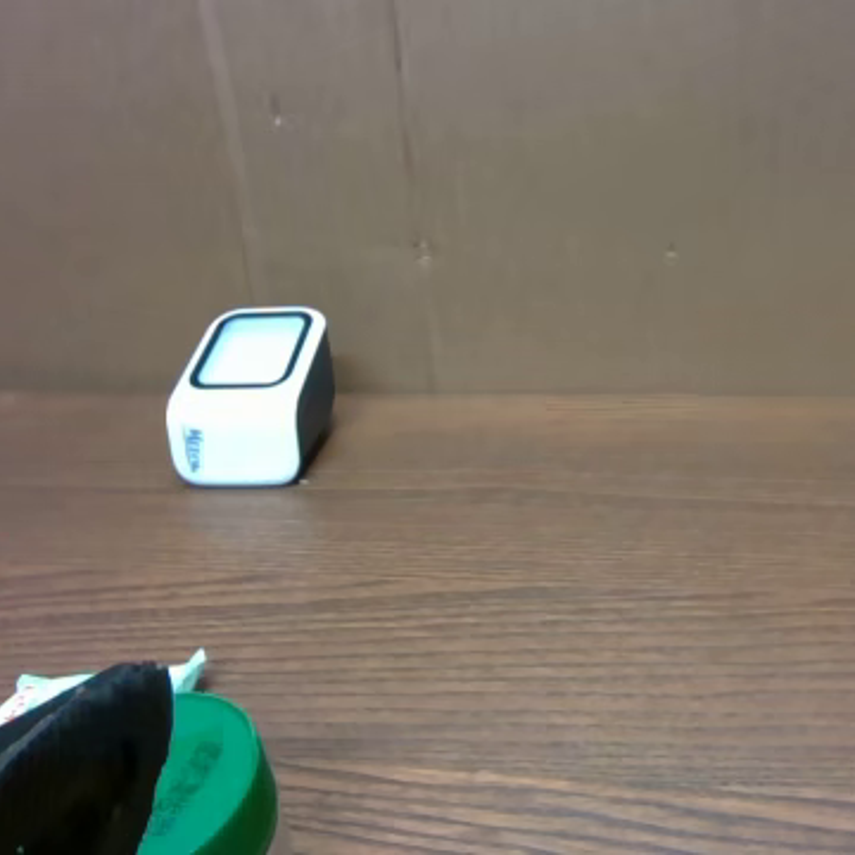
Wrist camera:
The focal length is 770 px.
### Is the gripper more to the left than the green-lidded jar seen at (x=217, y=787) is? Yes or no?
No.

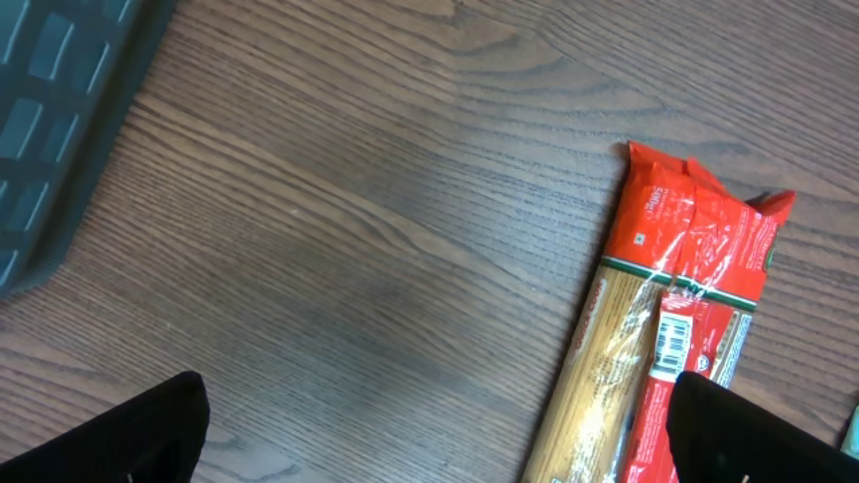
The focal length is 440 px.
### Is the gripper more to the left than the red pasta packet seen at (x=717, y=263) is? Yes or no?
Yes.

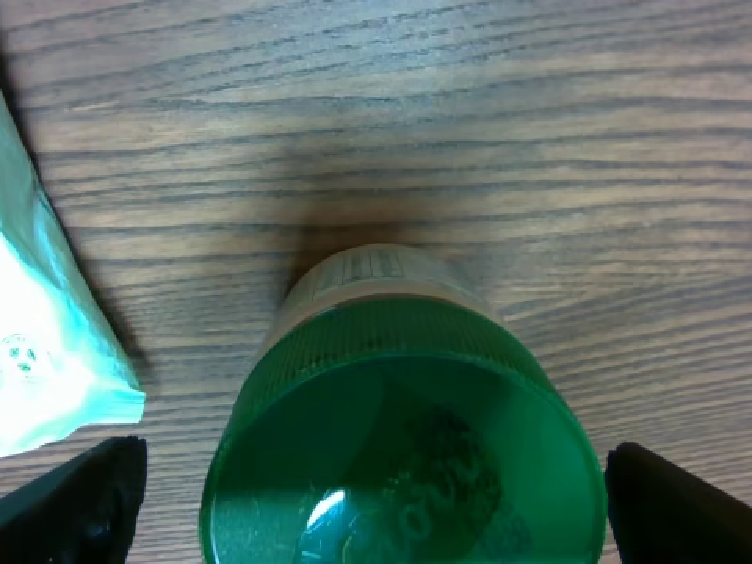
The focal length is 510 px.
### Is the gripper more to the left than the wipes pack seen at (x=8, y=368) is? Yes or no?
No.

